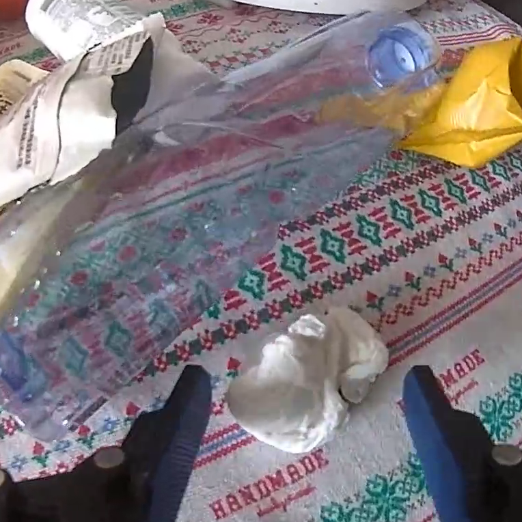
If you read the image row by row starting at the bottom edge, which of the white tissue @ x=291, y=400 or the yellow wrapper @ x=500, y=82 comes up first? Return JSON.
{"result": "the white tissue"}
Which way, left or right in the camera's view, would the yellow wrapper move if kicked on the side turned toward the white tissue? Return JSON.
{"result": "right"}
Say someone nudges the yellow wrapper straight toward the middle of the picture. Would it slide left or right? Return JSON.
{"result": "left"}
